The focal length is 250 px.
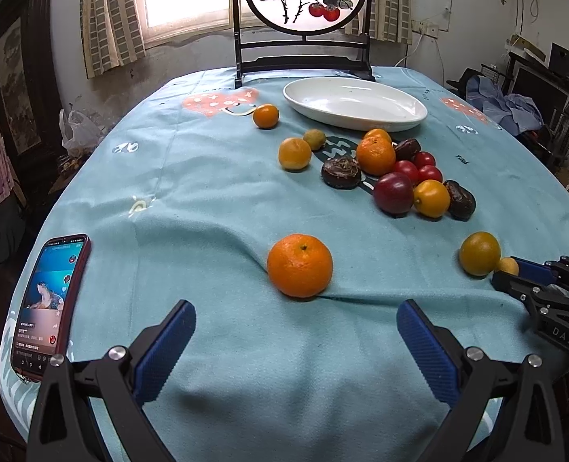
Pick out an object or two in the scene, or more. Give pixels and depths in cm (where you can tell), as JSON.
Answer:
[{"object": "phone", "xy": [50, 302]}, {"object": "plate", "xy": [353, 102], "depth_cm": 41.5}, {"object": "round painted panel", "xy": [301, 26], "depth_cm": 47.4}, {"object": "orange tangerine", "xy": [300, 266], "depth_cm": 15.2}, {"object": "yellow-orange citrus", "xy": [480, 253], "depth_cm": 15.3}]

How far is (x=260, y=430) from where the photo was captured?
0.332 feet

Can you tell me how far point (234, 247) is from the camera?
0.20 meters

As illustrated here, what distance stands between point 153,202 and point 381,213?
23.6 centimetres

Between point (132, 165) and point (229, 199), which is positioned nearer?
point (229, 199)

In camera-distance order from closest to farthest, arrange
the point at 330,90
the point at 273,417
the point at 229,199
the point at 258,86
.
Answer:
the point at 273,417, the point at 229,199, the point at 330,90, the point at 258,86

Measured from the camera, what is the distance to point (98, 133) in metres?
0.89

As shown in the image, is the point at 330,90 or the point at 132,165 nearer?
the point at 132,165

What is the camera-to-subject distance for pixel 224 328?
0.507ft

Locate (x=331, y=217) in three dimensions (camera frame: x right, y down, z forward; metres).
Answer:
(0.042, -0.012, 0.221)

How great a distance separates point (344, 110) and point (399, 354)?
1.262 ft

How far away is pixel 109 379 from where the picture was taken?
2.01 inches

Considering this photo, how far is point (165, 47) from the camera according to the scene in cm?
88.2

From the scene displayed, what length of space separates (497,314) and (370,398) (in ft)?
0.38

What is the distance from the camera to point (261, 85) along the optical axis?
1.618 ft

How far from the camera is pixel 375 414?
99mm

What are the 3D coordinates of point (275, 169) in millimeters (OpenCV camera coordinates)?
(-10, -69, 273)

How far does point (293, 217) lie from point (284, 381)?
0.14m
